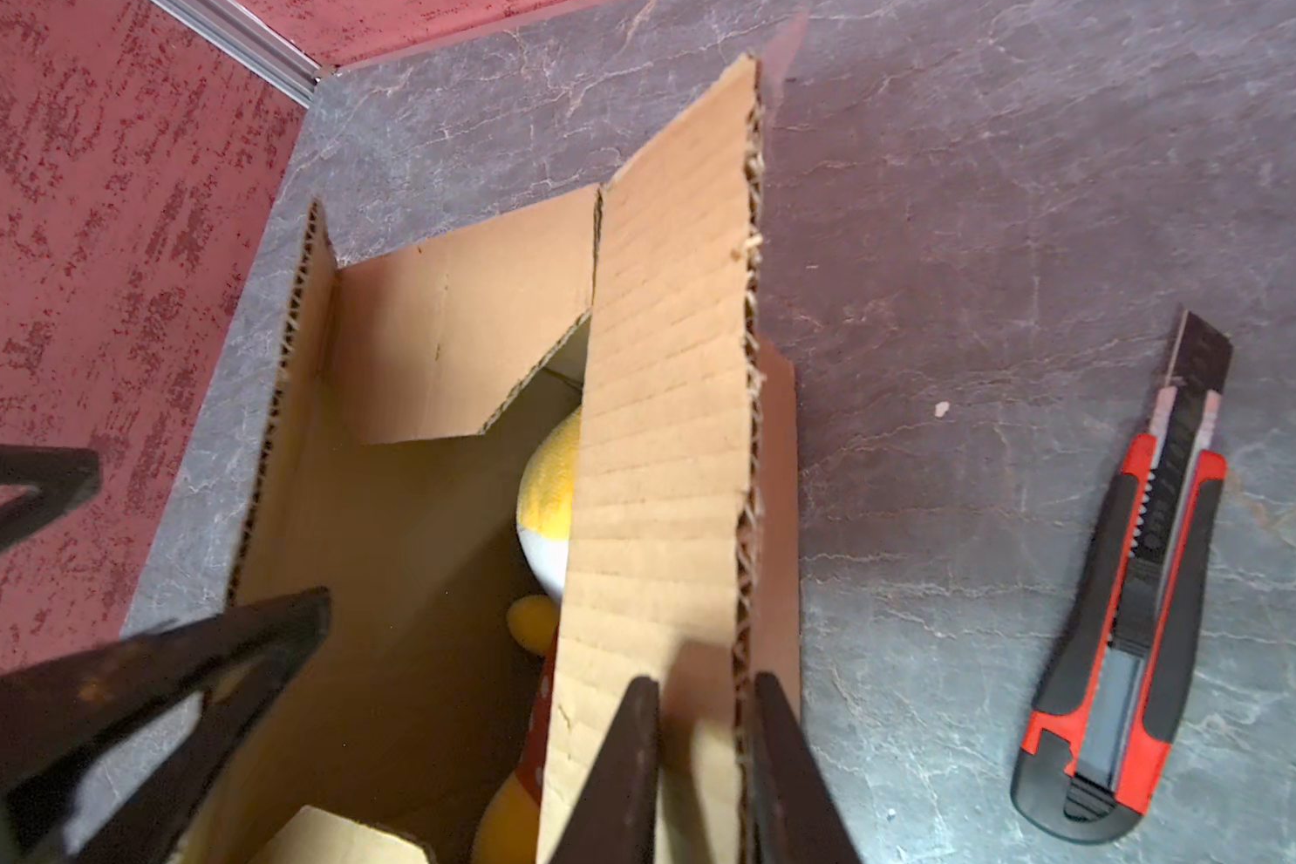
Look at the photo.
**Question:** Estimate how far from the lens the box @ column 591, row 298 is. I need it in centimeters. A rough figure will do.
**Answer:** Approximately 16 cm.

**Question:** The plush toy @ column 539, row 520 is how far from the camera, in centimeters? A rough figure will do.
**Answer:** Approximately 23 cm.

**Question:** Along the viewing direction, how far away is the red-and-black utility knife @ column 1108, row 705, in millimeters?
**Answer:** Approximately 208 mm.

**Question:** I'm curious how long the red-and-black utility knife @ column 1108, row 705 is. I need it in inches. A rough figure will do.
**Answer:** Approximately 7 in.

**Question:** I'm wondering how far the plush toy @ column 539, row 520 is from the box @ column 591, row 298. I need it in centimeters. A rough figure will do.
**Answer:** Approximately 11 cm.

